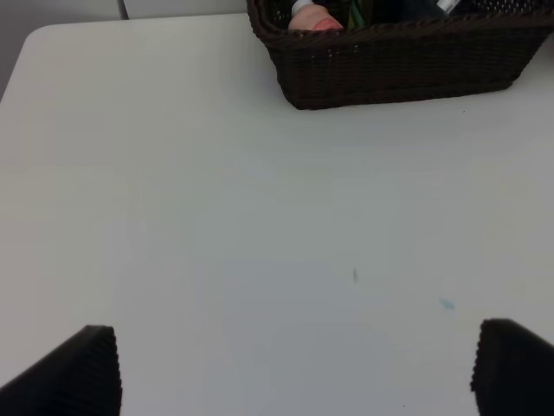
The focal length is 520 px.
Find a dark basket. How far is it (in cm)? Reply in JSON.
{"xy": [407, 65], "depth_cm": 46.8}
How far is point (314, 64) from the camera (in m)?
0.454
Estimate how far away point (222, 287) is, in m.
0.400
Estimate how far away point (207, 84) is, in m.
0.550
